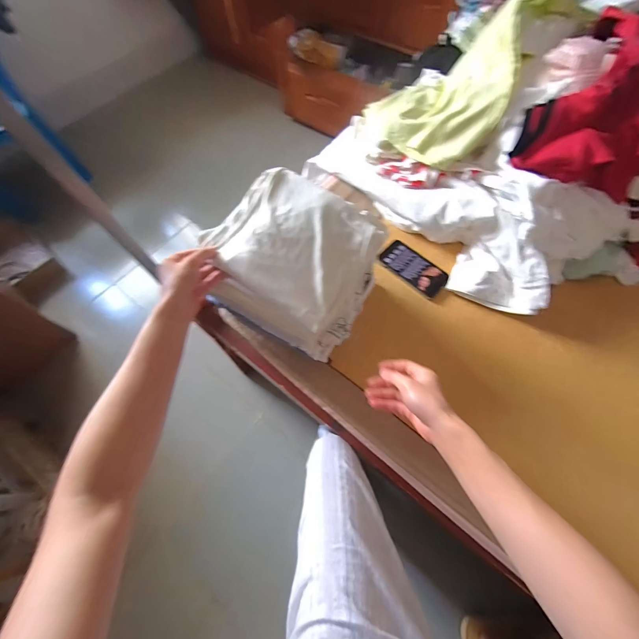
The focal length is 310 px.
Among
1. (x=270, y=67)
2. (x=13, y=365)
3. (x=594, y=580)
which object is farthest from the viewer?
(x=270, y=67)

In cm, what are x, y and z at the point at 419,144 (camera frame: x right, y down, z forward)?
(20.2, -35.2, 62.8)

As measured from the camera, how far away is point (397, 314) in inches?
24.92

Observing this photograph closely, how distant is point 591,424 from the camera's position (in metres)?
0.522

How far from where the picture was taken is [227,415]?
3.236 ft

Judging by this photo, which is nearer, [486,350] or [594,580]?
[594,580]

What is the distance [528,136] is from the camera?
54.9 cm

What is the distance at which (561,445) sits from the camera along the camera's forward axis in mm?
520

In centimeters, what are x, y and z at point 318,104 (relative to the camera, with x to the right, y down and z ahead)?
(-0.5, -98.4, 143.0)

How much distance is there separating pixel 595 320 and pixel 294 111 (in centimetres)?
150.5

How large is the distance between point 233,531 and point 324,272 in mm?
864

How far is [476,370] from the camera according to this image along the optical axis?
583mm

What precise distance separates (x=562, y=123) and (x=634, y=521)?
0.634m

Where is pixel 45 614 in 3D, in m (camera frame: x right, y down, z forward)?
(-0.159, 0.172, 0.182)

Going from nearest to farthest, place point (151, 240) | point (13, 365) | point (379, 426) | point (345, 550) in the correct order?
1. point (345, 550)
2. point (379, 426)
3. point (13, 365)
4. point (151, 240)

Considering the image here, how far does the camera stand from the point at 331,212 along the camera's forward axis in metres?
0.472

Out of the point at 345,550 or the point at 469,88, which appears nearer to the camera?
the point at 345,550

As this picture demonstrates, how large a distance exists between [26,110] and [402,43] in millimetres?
1432

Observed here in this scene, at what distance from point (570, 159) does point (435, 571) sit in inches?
36.77

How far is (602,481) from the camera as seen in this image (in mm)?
493

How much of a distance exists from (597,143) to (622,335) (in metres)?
0.349

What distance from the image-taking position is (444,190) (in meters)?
0.630

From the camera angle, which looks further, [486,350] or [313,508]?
[486,350]
